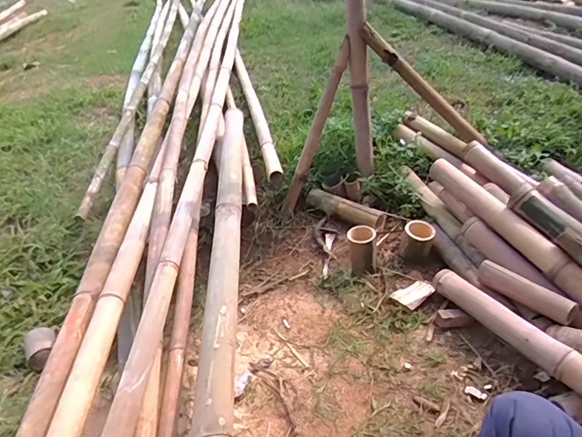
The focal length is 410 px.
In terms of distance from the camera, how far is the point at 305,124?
170.8 centimetres

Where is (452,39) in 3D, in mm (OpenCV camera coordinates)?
(847, -928, 2147)

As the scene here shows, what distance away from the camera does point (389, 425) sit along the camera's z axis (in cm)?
79.6

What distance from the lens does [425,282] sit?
1064 millimetres

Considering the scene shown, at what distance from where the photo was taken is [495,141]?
1331 millimetres

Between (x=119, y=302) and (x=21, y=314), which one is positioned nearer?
(x=119, y=302)

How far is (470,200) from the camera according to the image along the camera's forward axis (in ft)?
3.51

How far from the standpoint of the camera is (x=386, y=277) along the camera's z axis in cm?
110.4

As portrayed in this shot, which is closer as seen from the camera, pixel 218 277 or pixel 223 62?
pixel 218 277

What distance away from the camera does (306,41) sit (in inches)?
99.56

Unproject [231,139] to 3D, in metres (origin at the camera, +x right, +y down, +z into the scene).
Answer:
(-0.205, -0.277, 1.505)

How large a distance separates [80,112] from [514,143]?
1.92 meters

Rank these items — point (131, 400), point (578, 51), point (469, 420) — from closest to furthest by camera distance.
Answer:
point (131, 400) → point (469, 420) → point (578, 51)

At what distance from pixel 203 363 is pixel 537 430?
525 mm

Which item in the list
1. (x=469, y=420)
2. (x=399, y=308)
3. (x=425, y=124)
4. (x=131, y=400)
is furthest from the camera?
(x=425, y=124)

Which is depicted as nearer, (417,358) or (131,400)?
(131,400)

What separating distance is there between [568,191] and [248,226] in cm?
92.1

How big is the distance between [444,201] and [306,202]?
0.45 m

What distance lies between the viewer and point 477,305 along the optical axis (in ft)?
2.97

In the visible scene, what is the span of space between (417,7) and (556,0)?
0.79 metres

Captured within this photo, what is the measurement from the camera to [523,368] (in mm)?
826

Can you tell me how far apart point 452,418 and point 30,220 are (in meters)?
1.43

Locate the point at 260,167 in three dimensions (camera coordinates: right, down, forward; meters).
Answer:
(-0.110, -0.186, 1.566)
